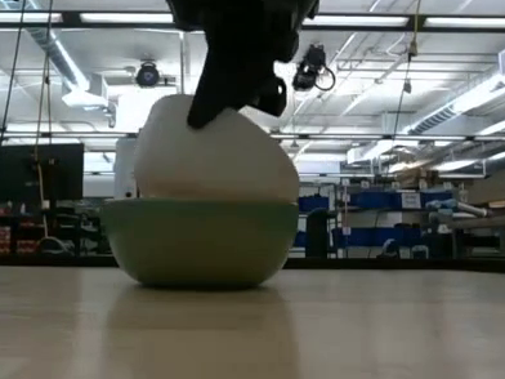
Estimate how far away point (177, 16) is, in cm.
35.6
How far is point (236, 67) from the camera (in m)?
0.296
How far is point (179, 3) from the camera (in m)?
0.341
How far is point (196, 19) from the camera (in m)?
0.356
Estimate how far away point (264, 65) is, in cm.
30.1
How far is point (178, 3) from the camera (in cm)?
34.2
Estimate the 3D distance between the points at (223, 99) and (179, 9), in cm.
10.4
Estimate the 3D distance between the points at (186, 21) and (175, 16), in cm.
1.0
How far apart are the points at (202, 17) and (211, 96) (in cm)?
5.5
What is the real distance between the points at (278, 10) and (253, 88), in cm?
5.5
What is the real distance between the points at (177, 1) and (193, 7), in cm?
1.4
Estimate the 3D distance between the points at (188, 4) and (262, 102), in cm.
11.2
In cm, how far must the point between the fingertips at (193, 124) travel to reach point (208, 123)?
1.1
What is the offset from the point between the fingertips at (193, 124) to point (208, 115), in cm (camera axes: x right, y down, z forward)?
1.0, -0.5, -0.7
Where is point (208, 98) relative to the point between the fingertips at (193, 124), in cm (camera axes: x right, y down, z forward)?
1.0, -1.7, -0.7
